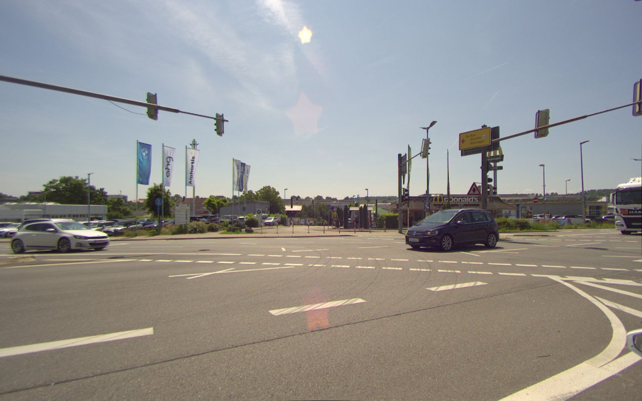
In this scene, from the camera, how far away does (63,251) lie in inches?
504

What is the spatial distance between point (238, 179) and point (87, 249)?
91.7ft

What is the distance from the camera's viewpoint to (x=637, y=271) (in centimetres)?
766

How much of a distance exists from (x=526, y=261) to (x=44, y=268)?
12.3m

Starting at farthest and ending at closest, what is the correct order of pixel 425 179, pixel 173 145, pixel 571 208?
pixel 571 208, pixel 173 145, pixel 425 179

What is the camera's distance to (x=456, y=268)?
25.7ft

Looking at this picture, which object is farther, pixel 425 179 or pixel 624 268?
pixel 425 179

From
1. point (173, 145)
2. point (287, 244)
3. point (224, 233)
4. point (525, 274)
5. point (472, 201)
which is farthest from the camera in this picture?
point (472, 201)

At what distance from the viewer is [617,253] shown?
10.7 meters

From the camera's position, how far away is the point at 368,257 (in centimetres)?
948

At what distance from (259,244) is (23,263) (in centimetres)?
782

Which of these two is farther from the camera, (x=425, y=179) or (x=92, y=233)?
(x=425, y=179)

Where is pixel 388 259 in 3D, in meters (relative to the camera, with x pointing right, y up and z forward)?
(1.81, -1.52, 9.25)

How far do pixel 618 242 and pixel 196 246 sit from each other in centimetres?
1823

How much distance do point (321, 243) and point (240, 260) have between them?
5845 mm

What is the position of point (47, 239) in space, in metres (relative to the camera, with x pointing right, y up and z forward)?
(-11.85, -1.53, 14.13)

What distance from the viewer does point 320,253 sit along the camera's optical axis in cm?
1106

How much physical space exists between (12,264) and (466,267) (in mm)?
11541

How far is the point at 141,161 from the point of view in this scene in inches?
1160

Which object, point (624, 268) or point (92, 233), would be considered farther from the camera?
point (92, 233)

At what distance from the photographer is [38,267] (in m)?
8.12

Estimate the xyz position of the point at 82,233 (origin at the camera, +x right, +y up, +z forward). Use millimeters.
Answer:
(-10377, -1259, 14198)

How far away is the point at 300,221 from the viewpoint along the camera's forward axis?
7571cm
